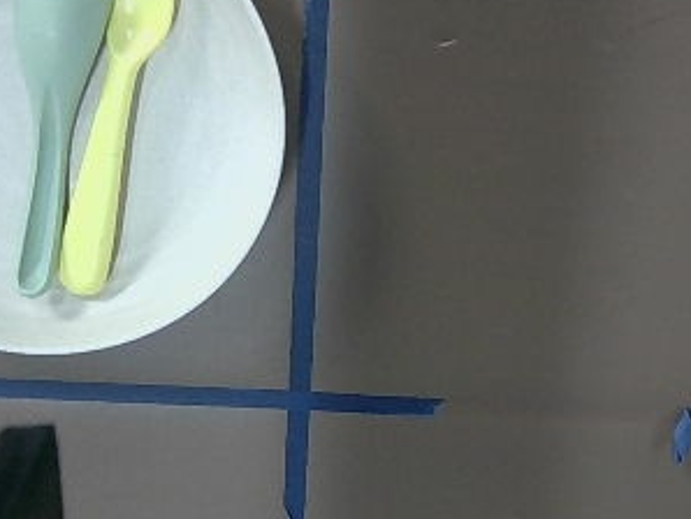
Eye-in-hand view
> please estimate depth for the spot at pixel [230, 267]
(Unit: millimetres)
Around 428 mm
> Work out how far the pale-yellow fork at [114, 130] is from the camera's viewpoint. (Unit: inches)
Around 16.3 in
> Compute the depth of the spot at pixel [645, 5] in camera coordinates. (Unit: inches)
Around 16.0 in
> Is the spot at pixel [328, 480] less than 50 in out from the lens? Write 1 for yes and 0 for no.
1
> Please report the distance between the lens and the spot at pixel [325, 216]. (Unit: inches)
Around 17.6 in
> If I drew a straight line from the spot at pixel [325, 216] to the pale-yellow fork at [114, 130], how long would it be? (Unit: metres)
Around 0.093 m
